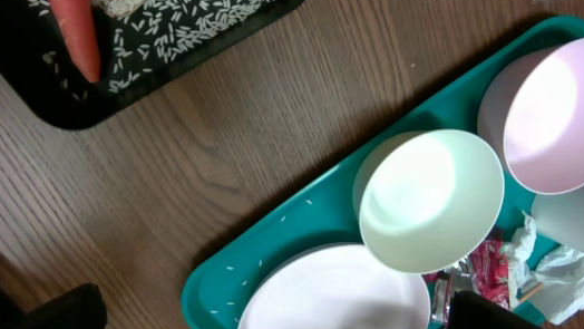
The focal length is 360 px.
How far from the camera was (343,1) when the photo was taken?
0.263m

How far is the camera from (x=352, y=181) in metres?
0.306

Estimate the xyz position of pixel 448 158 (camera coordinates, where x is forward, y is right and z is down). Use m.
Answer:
(0.304, 0.129, -0.004)

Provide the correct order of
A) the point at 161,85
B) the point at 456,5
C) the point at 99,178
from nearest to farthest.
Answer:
1. the point at 161,85
2. the point at 99,178
3. the point at 456,5

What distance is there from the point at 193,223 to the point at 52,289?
12.5cm

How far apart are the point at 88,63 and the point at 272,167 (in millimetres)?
146

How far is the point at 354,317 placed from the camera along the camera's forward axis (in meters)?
0.352

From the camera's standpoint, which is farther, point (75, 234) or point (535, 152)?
point (535, 152)

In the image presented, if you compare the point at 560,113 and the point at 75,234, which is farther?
the point at 560,113

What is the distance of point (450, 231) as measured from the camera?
31.0 centimetres

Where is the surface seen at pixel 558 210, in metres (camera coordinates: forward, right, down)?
(0.334, 0.242, 0.042)

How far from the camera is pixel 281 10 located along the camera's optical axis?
24.8 cm

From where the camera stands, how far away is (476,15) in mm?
289

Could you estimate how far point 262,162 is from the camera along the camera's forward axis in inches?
11.29

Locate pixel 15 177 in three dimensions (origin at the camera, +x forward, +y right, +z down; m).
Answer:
(0.248, -0.198, 0.009)

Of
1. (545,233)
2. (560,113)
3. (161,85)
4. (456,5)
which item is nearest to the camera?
(161,85)

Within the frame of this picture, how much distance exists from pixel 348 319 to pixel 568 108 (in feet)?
0.884

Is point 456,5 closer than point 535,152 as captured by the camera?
Yes

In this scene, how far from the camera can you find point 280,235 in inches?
12.04

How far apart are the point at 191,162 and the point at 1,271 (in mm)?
170

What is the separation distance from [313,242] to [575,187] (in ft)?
0.707

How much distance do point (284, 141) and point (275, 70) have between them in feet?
0.177

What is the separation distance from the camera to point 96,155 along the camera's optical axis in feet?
0.841
